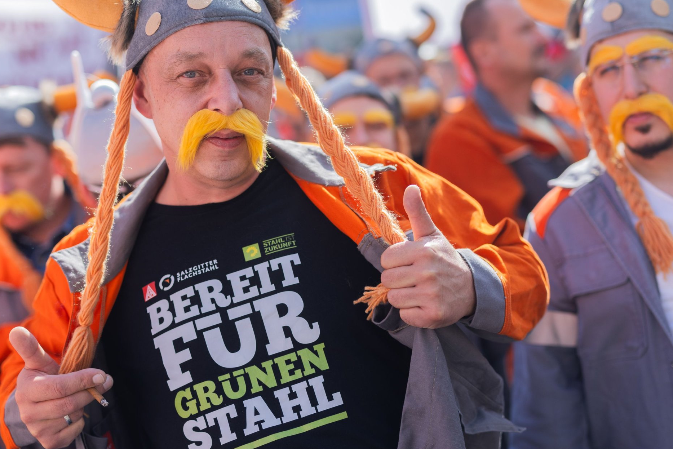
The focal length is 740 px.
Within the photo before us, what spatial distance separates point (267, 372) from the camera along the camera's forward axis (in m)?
1.96

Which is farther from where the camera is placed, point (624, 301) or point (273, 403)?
point (624, 301)

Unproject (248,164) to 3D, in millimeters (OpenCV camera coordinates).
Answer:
(-239, -162, 2011)

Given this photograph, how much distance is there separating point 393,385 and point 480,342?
3.97 ft

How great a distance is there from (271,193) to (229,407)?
60cm

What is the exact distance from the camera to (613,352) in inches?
96.4

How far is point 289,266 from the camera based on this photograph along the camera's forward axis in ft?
6.65

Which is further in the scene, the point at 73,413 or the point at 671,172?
the point at 671,172

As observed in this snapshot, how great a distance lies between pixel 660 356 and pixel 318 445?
116 centimetres

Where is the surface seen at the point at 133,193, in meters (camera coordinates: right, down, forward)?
(-0.61, -0.09, 2.23)

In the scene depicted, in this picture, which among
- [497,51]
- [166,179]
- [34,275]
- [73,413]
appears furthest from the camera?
[497,51]

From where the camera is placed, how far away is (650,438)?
2356mm

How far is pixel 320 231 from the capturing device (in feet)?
6.81

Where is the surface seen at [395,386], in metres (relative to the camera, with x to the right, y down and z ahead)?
(0.16, 0.44, 2.02)

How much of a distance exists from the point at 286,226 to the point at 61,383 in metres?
0.69

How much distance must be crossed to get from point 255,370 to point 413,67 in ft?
12.6

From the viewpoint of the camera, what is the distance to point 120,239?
6.83 feet

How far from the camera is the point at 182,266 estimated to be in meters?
2.07

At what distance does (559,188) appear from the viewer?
8.78 feet

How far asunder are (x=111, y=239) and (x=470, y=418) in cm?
109

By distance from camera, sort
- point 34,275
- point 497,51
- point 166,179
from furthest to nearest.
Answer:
1. point 497,51
2. point 34,275
3. point 166,179

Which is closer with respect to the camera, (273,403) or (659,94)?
(273,403)

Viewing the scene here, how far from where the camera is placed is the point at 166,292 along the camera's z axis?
6.77ft
